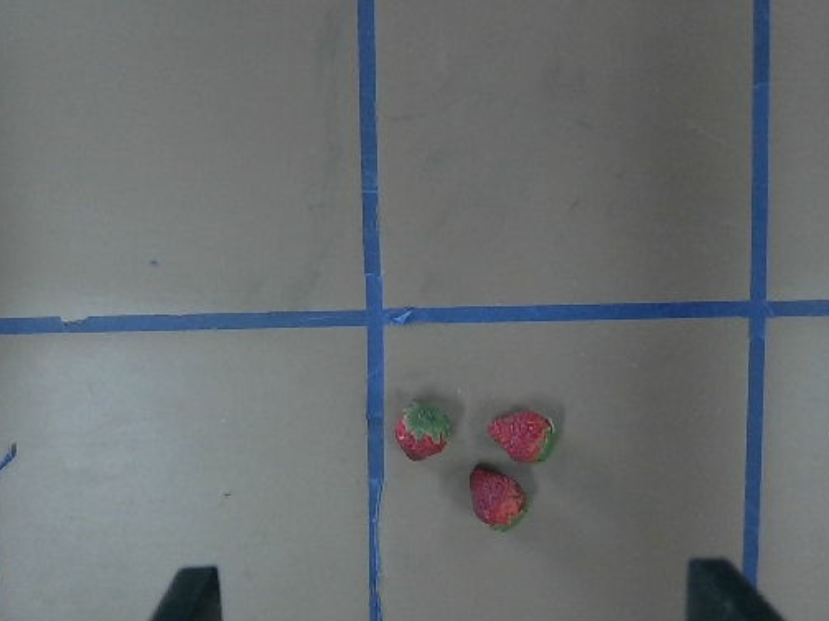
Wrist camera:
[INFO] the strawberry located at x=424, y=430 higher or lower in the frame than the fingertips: higher
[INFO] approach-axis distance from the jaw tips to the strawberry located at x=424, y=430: 28 cm
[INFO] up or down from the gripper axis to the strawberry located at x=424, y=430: down
